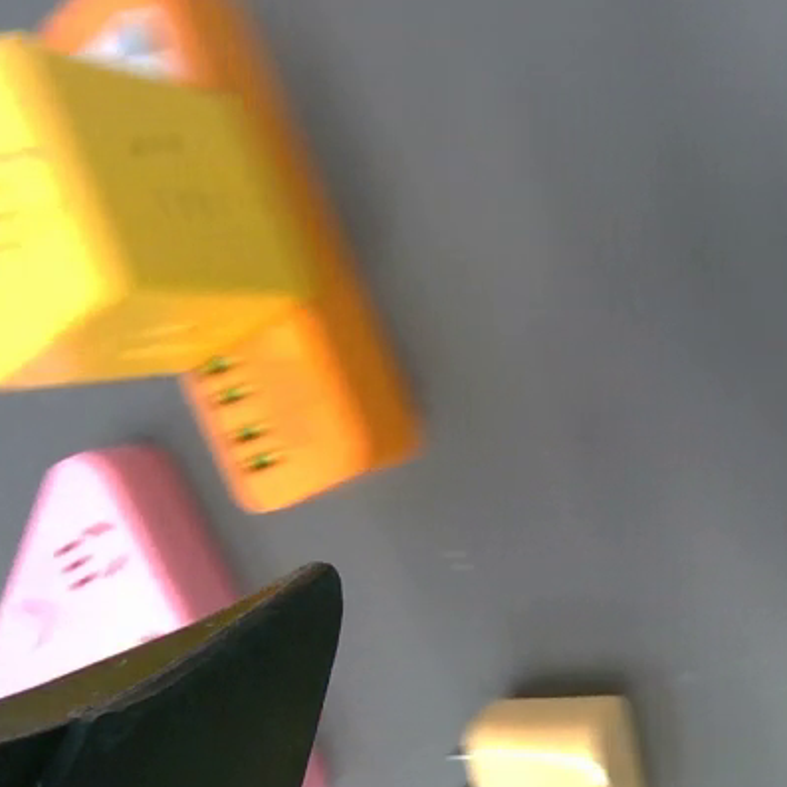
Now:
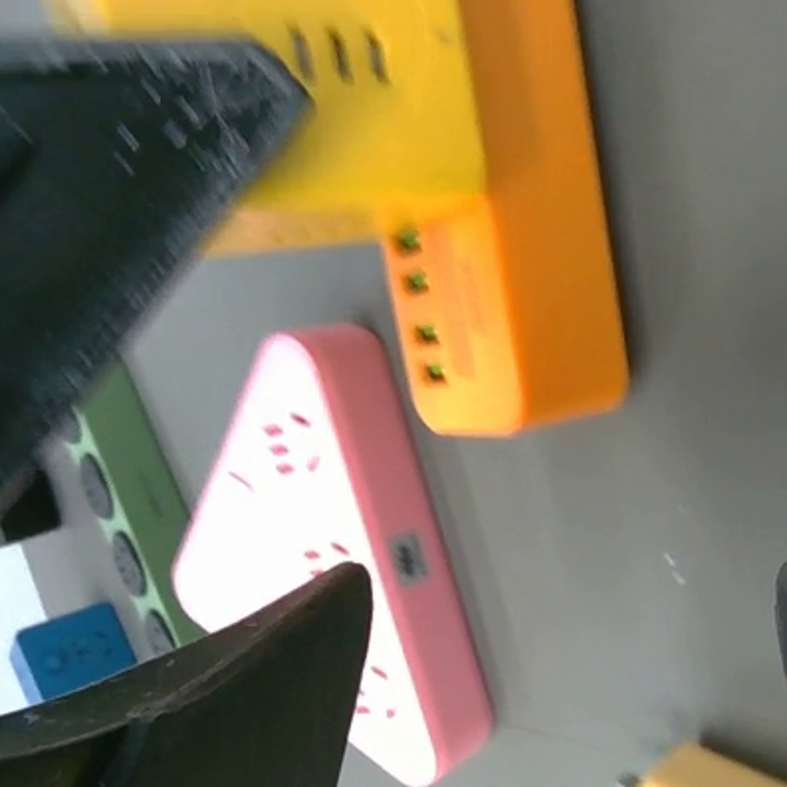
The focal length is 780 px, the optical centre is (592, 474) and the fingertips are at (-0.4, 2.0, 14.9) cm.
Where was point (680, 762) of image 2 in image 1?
[494, 710]
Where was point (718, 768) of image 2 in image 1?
[527, 703]
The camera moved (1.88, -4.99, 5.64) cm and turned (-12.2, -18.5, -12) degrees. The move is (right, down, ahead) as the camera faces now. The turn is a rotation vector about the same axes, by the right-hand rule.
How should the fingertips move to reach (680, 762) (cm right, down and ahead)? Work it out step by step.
In image 1: (494, 710)
Lens distortion: small
With the camera's turn undone = (494, 710) rotated by (12.2, 18.5, 12) degrees = (718, 539)
Disparity in y = 539 − 762 = -223 px
Pixels from centre = 539 − 474 = 65 px
Depth = (focal length × move down − pixels from centre × move ahead) / disparity = (780 × (-4.99) − 65 × 5.64) / (-223) = (-3892.2 − 366.6) / (-223) = -4258.8 / (-223) = 19.1 cm
Right of the camera = (x − centre x) × depth / focal length = (680 − 592) × 19.1 / 780 = 2.2 cm
Down from the camera = (y − centre y) × depth / focal length = (762 − 474) × 19.1 / 780 = 7.1 cm
Offset = (right, down, depth) − fingertips = (2.2, 7.1, 19.1) − (-0.4, 2.0, 14.9) = (2.6, 5.1, 4.2) cm
Would the fingertips close on that exact spot? no
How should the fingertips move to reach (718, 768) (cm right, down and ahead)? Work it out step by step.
In image 1: (527, 703)
Lens distortion: small
With the camera's turn undone = (527, 703) rotated by (12.2, 18.5, 12) degrees = (751, 541)
Disparity in y = 541 − 768 = -227 px
Pixels from centre = 541 − 474 = 67 px
Depth = (focal length × move down − pixels from centre × move ahead) / disparity = (780 × (-4.99) − 67 × 5.64) / (-227) = (-3892.2 − 377.88) / (-227) = -4270.08 / (-227) = 18.8 cm
Right of the camera = (x − centre x) × depth / focal length = (718 − 592) × 18.8 / 780 = 3.0 cm
Down from the camera = (y − centre y) × depth / focal length = (768 − 474) × 18.8 / 780 = 7.1 cm
Offset = (right, down, depth) − fingertips = (3.0, 7.1, 18.8) − (-0.4, 2.0, 14.9) = (3.4, 5.1, 3.9) cm
Would the fingertips close on that exact spot? no
